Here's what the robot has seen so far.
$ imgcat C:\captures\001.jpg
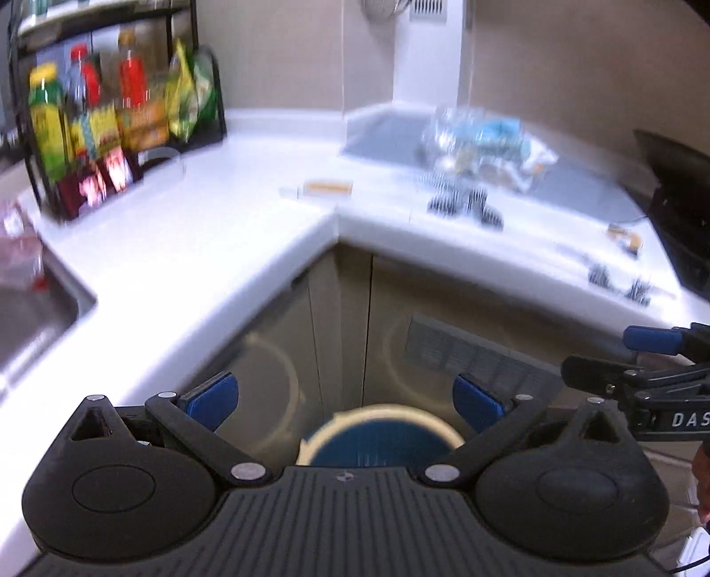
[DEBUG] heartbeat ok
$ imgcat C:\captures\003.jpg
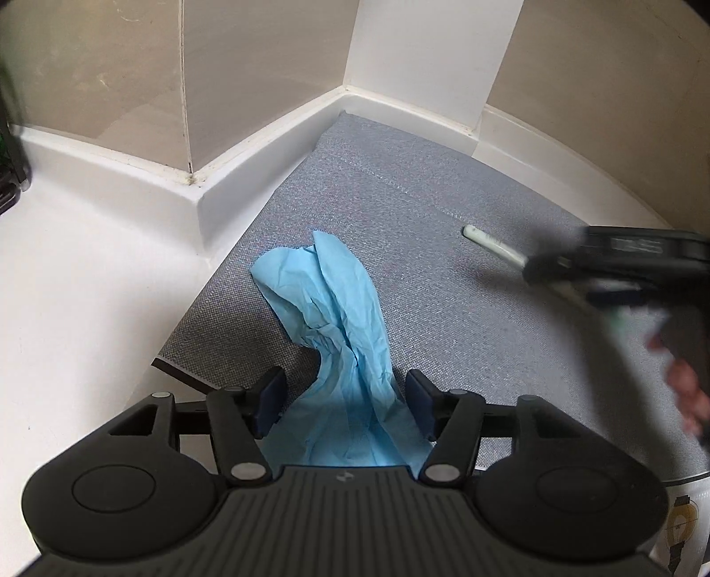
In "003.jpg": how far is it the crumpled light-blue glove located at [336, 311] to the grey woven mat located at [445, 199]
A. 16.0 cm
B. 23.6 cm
A
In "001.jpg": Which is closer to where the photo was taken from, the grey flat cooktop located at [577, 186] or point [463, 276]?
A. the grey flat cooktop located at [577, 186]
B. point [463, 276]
B
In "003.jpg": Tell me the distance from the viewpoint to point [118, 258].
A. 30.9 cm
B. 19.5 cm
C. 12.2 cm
B
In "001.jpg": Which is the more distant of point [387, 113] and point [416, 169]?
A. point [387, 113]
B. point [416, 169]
A
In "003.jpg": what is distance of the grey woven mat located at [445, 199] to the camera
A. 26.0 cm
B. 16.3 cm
A
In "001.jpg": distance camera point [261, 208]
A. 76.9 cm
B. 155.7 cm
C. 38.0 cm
C
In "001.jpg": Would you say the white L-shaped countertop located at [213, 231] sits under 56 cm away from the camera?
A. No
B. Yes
B
